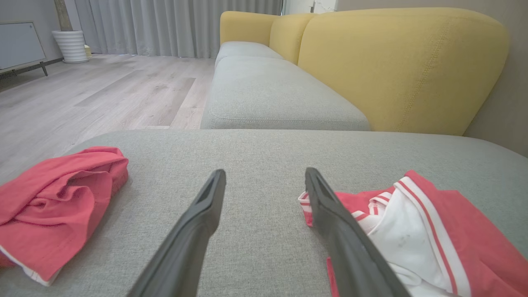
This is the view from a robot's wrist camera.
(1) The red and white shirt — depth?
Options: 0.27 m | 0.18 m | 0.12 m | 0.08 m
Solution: 0.18 m
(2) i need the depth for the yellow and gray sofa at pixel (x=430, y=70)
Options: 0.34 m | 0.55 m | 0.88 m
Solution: 0.55 m
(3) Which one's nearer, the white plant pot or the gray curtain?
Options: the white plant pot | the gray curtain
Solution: the white plant pot
